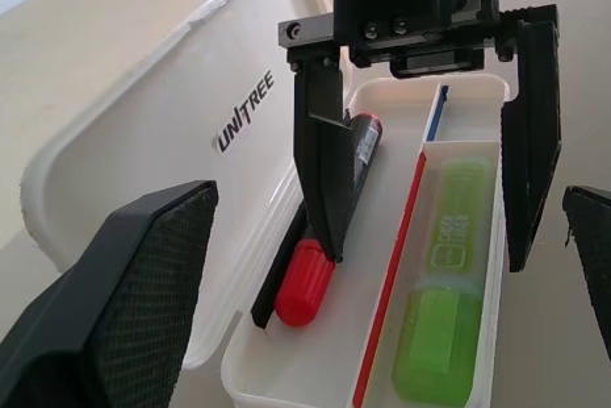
**Question:** Would a person carrying the red marker located at (306, 282) over to the green marker located at (438, 344) have to move it toward the right or the left side of the photo?
A: right
B: left
**Answer:** A: right

**Question:** The green marker located at (438, 344) doesn't move. Which direction in the frame, up or down, does the red marker located at (306, 282) have to travel to reach it?
A: up
B: down
**Answer:** B: down

**Question:** Check this for me: is the green marker located at (438, 344) wider than 40 millimetres?
A: Yes
B: No
**Answer:** B: No

